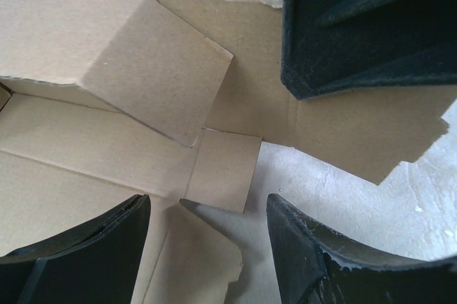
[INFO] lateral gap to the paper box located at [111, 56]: Left 2.7 cm
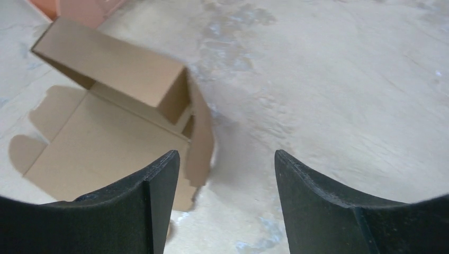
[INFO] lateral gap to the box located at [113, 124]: Left 15.6 cm
